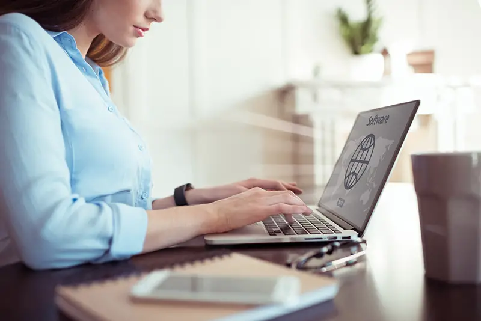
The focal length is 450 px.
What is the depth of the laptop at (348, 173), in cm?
76.5
